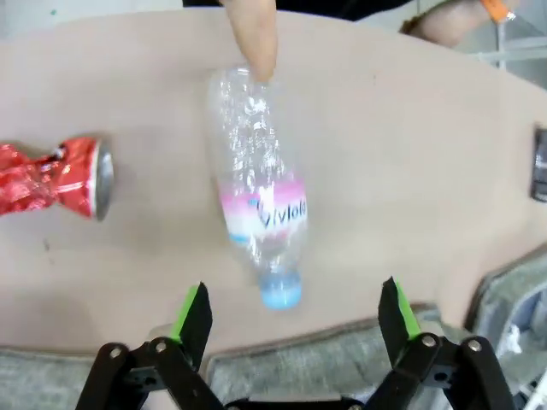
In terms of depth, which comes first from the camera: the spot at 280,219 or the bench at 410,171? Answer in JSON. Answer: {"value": "spot at 280,219"}
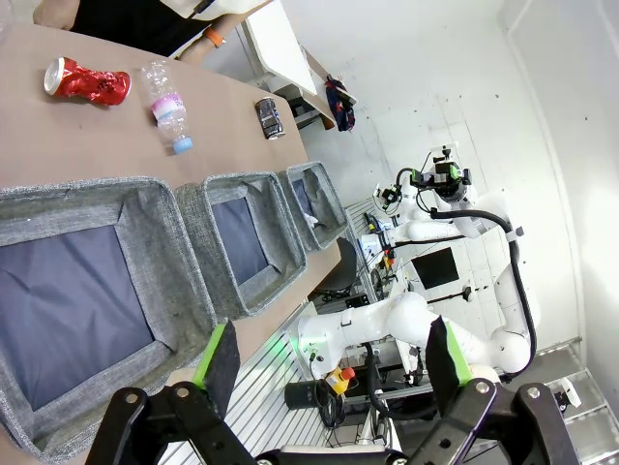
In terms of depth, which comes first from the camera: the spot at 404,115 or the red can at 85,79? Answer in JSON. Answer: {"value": "red can at 85,79"}
